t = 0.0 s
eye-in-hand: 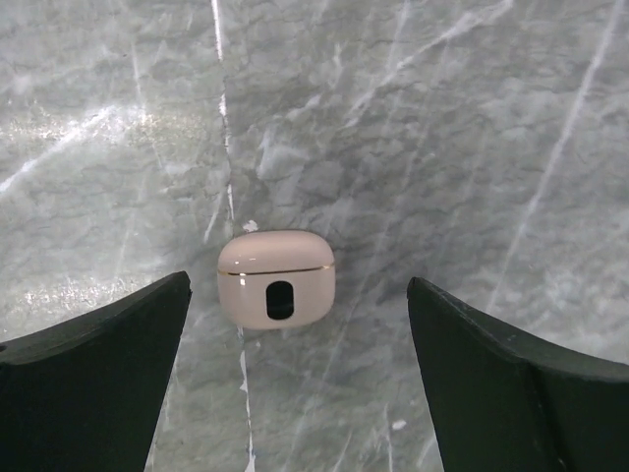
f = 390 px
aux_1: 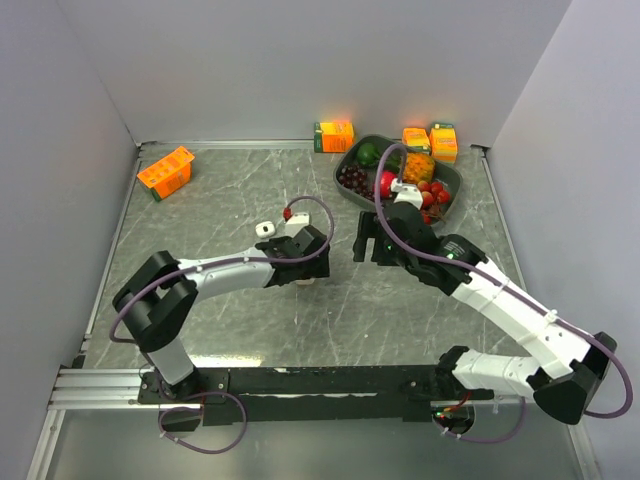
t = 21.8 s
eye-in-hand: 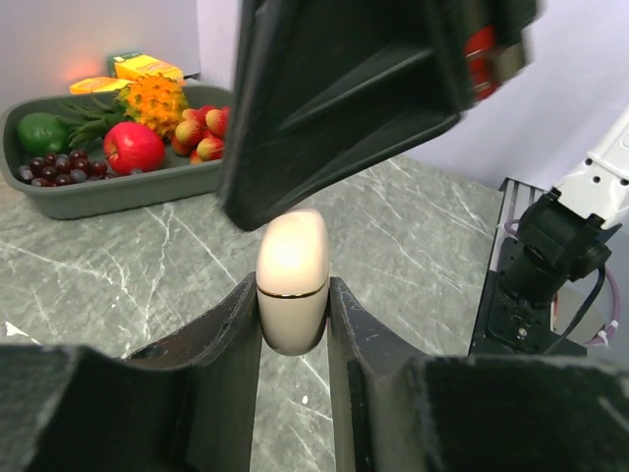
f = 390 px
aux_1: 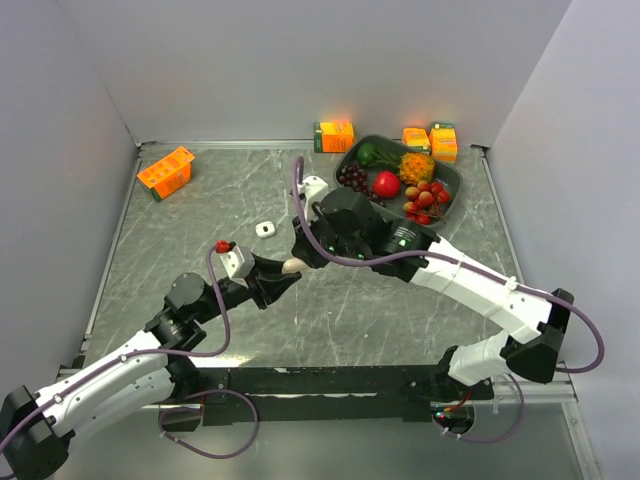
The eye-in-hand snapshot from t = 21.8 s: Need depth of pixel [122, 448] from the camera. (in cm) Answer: Roughly 4.6 cm from the viewpoint.
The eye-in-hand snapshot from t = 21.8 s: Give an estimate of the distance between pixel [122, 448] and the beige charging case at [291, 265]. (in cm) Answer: Looks like 7.4 cm.
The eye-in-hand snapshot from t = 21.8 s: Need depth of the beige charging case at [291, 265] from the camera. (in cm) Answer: I'd say 11.6 cm.
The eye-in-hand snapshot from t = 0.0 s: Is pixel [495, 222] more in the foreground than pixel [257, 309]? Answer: Nope
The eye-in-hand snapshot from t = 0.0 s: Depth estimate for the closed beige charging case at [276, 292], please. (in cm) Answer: Maybe 17.0 cm.
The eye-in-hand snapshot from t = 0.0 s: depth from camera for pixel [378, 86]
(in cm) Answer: Close to 18.3 cm.
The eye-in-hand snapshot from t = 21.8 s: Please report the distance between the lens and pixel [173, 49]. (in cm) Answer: I'd estimate 82.0 cm.
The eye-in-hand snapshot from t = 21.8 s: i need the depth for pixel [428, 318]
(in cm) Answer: The camera is 45.7 cm from pixel [428, 318].
